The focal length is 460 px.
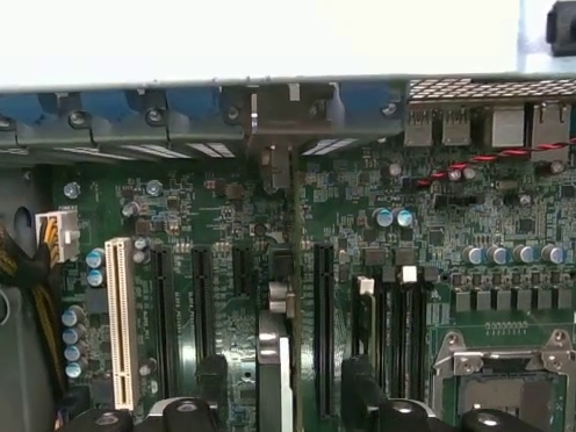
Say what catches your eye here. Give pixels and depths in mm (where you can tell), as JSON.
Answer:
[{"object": "gpu", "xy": [275, 409]}, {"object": "motherboard", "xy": [352, 236], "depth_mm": 233}]

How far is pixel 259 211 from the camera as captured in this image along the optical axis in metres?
0.23

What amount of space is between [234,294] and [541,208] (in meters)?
0.16

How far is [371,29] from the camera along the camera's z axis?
0.08 metres

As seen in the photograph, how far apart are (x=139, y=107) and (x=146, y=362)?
15.5 cm

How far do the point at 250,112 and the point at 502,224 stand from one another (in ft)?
0.56

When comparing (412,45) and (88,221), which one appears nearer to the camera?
(412,45)

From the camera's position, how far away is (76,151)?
0.15 meters

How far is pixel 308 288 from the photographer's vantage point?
0.761ft

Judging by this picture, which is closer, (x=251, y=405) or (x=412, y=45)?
(x=412, y=45)

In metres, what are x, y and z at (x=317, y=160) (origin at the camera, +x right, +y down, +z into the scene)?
(0.014, -0.027, 0.230)

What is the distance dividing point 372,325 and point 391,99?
132 mm

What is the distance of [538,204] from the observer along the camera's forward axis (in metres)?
0.24

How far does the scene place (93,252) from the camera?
218 mm

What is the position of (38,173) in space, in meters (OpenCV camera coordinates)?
(-0.123, -0.021, 0.218)

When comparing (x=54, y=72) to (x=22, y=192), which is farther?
(x=22, y=192)

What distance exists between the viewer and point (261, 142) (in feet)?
0.45

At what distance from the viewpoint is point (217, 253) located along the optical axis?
0.23m
